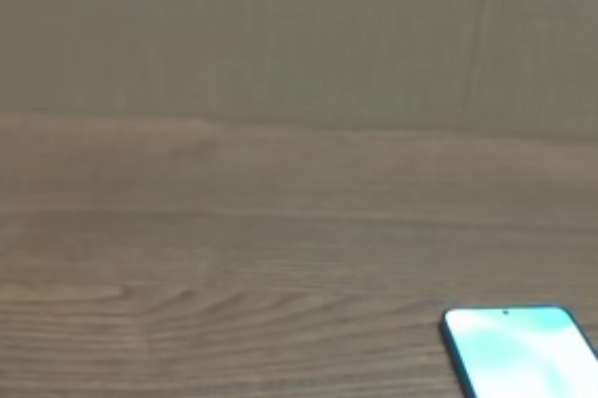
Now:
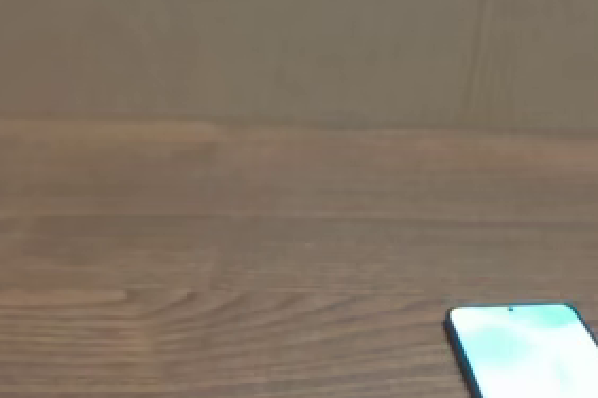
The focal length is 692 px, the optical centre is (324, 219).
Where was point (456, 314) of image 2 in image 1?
[452, 316]
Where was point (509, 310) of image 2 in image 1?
[504, 312]
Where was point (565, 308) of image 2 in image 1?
[560, 311]
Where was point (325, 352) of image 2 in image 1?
[320, 352]
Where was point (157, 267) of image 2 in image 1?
[153, 264]
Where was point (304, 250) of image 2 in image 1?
[300, 250]
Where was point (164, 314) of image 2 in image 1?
[159, 311]
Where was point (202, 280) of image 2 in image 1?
[198, 278]
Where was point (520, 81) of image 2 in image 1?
[518, 84]
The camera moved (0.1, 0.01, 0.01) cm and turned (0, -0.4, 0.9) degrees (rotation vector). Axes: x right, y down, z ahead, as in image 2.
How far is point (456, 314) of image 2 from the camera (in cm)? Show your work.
Same point in image 1: (452, 316)
Lens distortion: small
Without the rotation = (452, 316) rotated by (0, 0.4, -0.9) degrees = (459, 314)
Parallax in x = 459 - 456 = 3 px, too small to triangulate
Estimated depth ≈ 37.9 cm
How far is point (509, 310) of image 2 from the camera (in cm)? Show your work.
Same point in image 1: (504, 312)
Lens distortion: small
Without the rotation = (504, 312) rotated by (0, 0.4, -0.9) degrees = (511, 309)
Parallax in x = 511 - 509 = 2 px, too small to triangulate
Estimated depth ≈ 38.4 cm
